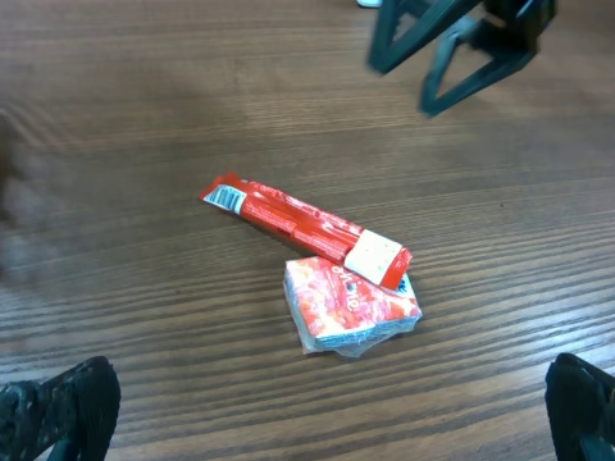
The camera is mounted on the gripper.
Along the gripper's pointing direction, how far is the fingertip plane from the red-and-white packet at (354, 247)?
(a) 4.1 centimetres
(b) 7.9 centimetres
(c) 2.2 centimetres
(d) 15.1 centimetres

d

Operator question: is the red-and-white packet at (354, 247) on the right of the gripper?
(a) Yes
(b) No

a

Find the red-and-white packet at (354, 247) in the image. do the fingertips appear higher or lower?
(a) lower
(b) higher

a

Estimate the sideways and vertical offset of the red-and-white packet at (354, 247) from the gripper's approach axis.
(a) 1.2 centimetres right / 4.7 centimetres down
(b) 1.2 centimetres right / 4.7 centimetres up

a

